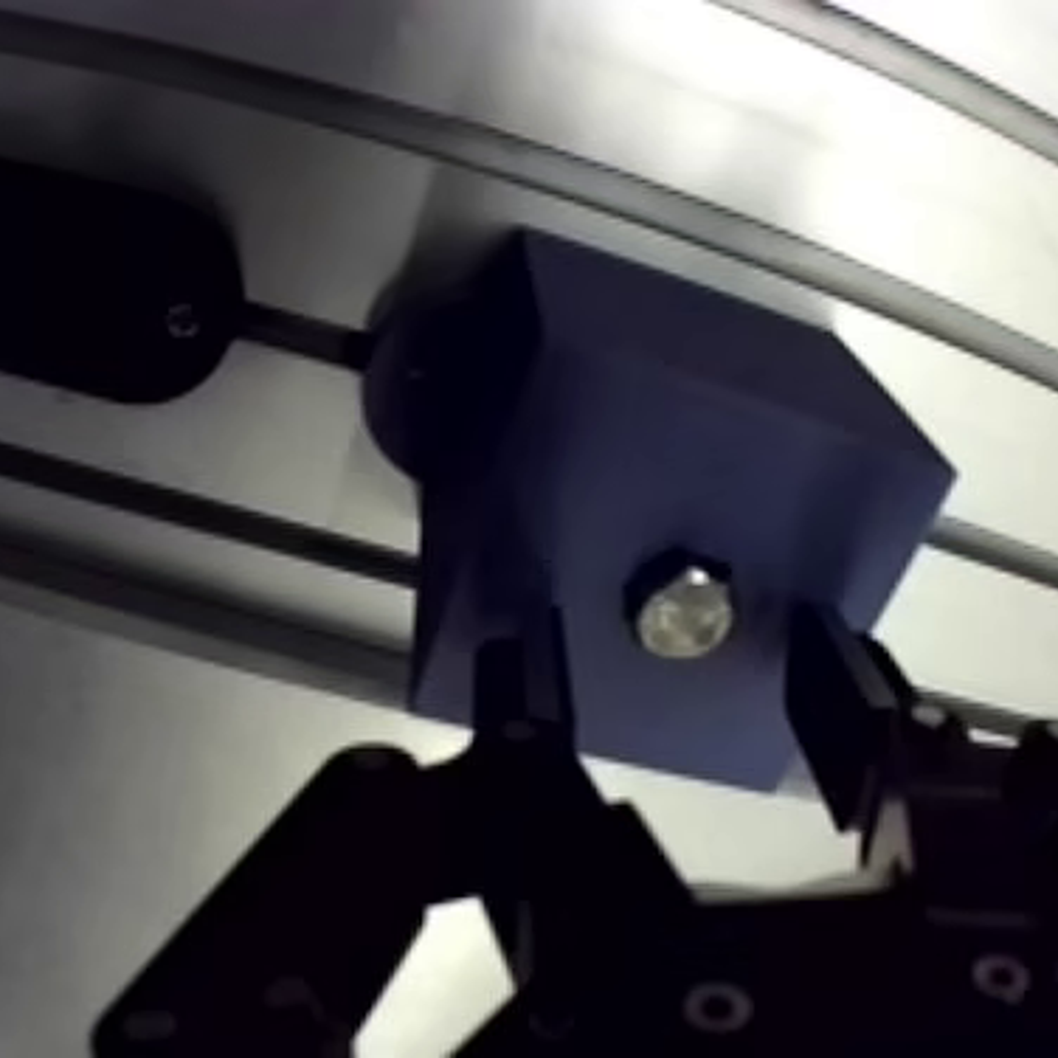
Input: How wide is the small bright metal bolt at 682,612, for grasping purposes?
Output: Close to 17 millimeters.
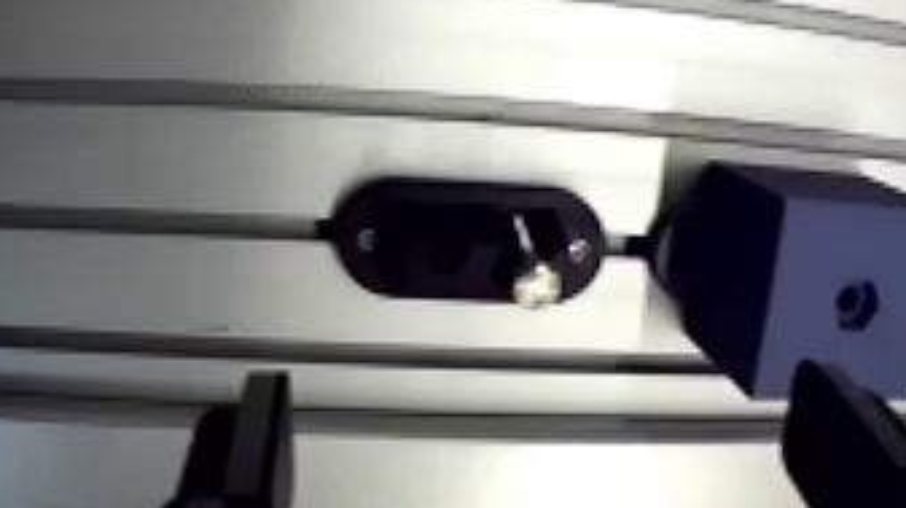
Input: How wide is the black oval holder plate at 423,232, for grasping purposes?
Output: Close to 45 millimeters.
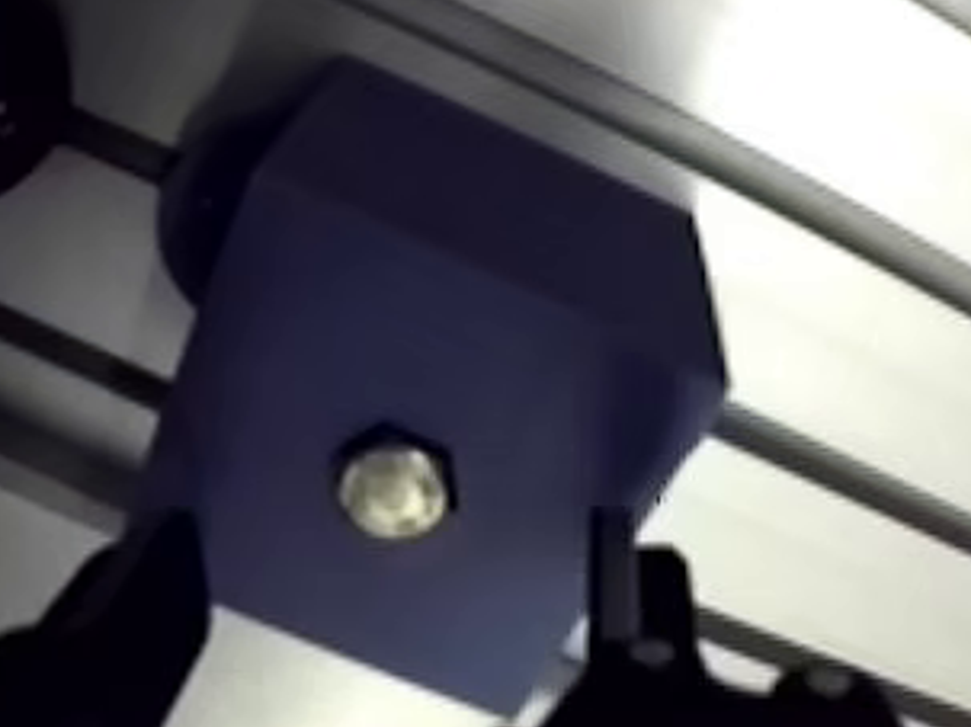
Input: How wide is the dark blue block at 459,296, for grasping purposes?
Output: Close to 73 millimeters.
